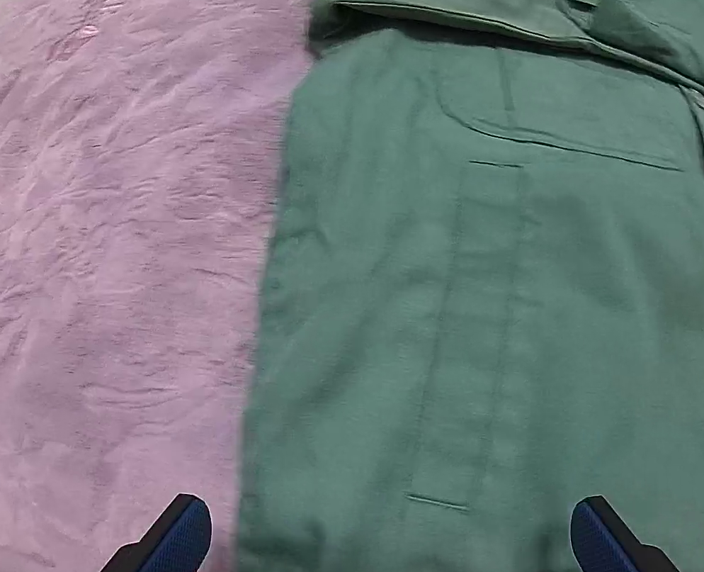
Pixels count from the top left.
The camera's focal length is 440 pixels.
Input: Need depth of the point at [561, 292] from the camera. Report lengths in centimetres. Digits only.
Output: 14.6
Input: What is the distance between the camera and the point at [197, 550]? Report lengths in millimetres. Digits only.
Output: 94
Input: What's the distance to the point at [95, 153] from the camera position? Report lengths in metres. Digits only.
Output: 0.211
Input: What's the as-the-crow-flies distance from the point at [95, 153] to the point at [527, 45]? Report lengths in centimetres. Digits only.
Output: 24.7
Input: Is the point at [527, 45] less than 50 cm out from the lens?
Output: Yes
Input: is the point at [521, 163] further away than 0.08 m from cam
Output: Yes
